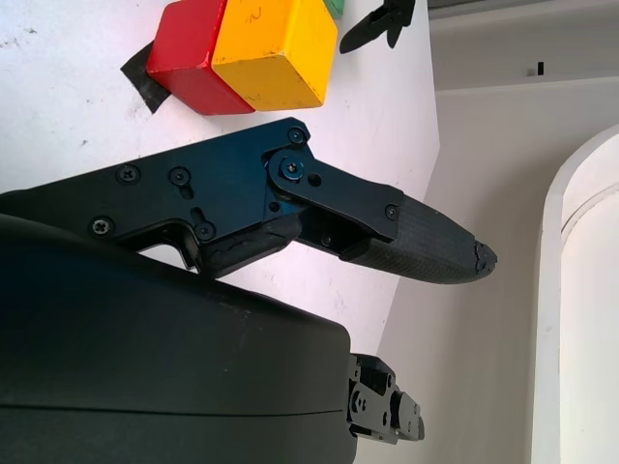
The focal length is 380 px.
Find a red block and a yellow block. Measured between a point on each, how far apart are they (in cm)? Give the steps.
Red block: at (193, 53), depth ~ 20.2 cm
Yellow block: at (276, 49), depth ~ 17.8 cm
Offset in the image plane ~ 4.8 cm
Depth offset = 20.2 - 17.8 = 2.4 cm
Straight-line distance = sqrt(offset in the image plane**2 + depth offset**2) = sqrt(4.8**2 + 2.4**2) = 5.4 cm
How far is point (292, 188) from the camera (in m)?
0.089
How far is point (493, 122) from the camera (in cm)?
126.0
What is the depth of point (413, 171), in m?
0.816
